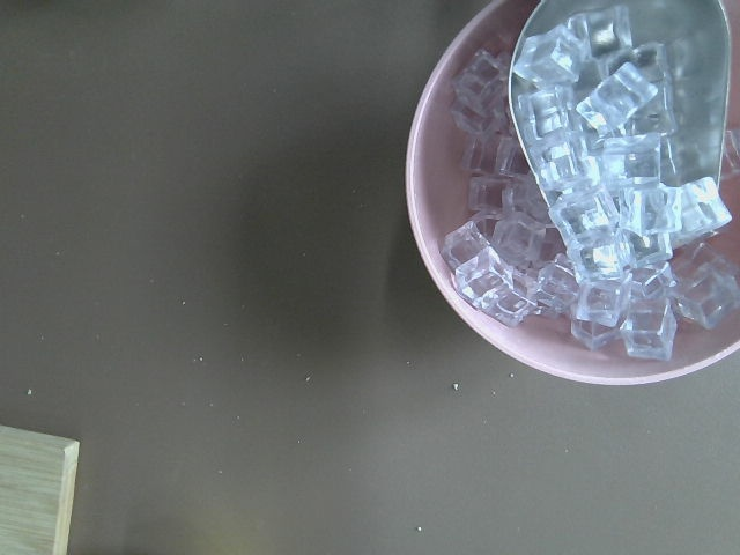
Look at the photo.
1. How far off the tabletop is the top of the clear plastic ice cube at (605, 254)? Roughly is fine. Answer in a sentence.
Measured up from the tabletop, the highest point of the clear plastic ice cube at (605, 254) is at 84 millimeters.
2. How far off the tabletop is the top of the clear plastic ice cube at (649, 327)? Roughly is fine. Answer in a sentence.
The top of the clear plastic ice cube at (649, 327) is 88 millimeters above the tabletop.
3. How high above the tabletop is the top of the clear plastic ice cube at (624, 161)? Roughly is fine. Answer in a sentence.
The top of the clear plastic ice cube at (624, 161) is 98 millimeters above the tabletop.
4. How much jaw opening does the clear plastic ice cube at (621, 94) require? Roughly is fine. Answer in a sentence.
A grasp on the clear plastic ice cube at (621, 94) requires a jaw opening of about 20 millimeters.
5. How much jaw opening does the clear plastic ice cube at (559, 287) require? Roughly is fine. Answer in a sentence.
Width-wise, the clear plastic ice cube at (559, 287) comes in at 20 millimeters.
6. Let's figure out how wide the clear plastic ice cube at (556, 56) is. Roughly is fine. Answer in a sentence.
The span of the clear plastic ice cube at (556, 56) from edge to edge is 29 millimeters.
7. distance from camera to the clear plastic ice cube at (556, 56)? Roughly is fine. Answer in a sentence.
The distance between the lens and the clear plastic ice cube at (556, 56) is 251 millimeters.
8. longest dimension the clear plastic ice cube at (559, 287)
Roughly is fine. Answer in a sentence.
The object referred to as the clear plastic ice cube at (559, 287) is roughly 32 millimeters long.
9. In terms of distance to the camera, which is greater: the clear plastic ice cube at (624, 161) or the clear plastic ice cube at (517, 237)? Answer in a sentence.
Out of the clear plastic ice cube at (624, 161) and the clear plastic ice cube at (517, 237), the one further from the camera is the clear plastic ice cube at (517, 237).
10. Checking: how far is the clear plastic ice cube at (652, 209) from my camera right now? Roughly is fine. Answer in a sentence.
The estimated depth of the clear plastic ice cube at (652, 209) from the camera is 251 millimeters.
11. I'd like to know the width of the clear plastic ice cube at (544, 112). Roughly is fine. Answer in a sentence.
To fit around the clear plastic ice cube at (544, 112), the fingers should spread 23 millimeters.
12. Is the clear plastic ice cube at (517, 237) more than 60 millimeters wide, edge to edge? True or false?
false
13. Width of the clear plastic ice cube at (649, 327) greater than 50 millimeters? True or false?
false
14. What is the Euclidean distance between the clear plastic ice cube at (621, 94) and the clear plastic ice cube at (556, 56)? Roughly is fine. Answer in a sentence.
The segment joining the clear plastic ice cube at (621, 94) and the clear plastic ice cube at (556, 56) has a length of 35 millimeters.
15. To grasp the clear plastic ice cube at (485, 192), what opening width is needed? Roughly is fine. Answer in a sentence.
The true width of the clear plastic ice cube at (485, 192) is 20 millimeters.
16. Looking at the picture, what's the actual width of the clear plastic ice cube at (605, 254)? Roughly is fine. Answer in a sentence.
The width across the clear plastic ice cube at (605, 254) works out to 29 millimeters.
